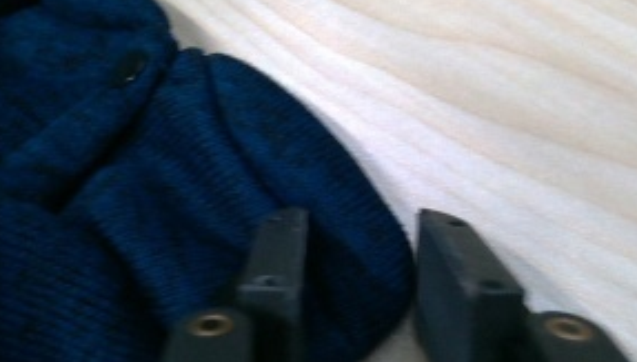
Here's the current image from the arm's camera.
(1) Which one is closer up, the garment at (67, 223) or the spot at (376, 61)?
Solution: garment at (67, 223)
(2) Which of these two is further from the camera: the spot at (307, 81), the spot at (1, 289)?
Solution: spot at (307, 81)
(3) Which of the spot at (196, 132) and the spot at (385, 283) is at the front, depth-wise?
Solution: spot at (385, 283)
